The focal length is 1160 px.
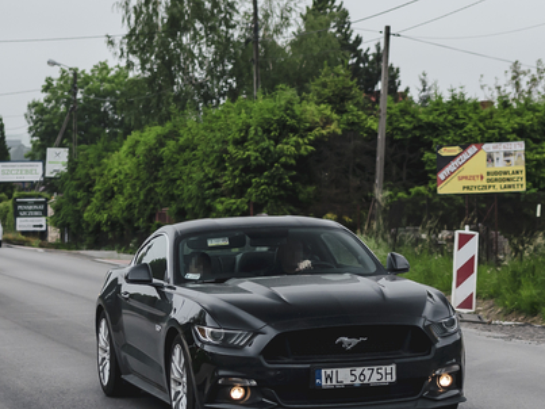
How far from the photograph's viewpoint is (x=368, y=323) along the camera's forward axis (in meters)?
7.18

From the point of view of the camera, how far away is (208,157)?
35730 mm

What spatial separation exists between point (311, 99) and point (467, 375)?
29.1 meters

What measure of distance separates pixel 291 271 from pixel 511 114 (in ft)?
101

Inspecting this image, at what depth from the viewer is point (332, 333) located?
23.6ft

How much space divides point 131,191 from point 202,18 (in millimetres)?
19220

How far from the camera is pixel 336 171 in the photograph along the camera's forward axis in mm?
33673

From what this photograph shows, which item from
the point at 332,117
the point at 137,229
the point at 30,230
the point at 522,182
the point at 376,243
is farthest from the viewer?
the point at 30,230

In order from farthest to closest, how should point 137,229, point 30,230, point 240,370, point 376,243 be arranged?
point 30,230 > point 137,229 > point 376,243 > point 240,370

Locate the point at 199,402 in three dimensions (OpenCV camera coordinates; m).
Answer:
(-0.46, 1.26, 7.40)

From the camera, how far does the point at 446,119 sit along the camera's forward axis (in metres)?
36.9

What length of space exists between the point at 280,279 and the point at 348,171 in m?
26.0

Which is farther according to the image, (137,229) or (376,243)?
(137,229)

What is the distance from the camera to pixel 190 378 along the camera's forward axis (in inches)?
295

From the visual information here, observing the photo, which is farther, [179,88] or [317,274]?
[179,88]

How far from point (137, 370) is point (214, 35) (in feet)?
173

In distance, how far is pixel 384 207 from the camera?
2865 centimetres

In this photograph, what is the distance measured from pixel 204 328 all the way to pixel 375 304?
1.09 metres

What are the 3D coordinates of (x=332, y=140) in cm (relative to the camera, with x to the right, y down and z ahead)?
(173, -187, 3387)

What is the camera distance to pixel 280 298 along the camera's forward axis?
741cm

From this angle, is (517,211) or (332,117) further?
(332,117)

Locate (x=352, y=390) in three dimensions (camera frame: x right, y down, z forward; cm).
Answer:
(49, 115, 716)

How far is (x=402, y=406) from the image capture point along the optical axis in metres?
7.29
